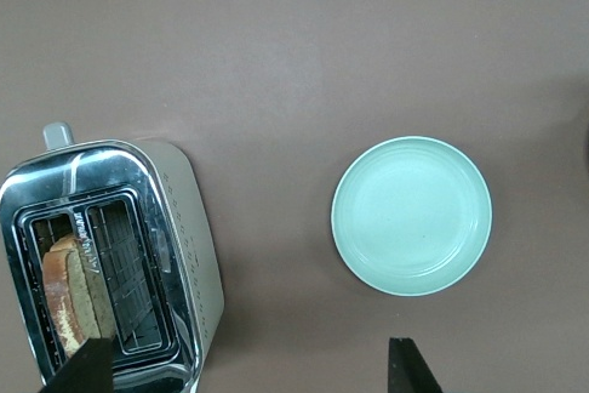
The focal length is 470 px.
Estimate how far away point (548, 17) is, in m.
0.582
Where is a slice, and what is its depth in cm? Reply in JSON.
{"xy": [76, 291], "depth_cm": 39.2}
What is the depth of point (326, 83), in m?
0.589
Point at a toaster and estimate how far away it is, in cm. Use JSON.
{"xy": [127, 200], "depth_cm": 41.8}
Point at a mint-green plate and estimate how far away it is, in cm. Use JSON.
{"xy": [411, 208], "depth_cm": 59.2}
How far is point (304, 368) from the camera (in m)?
0.612
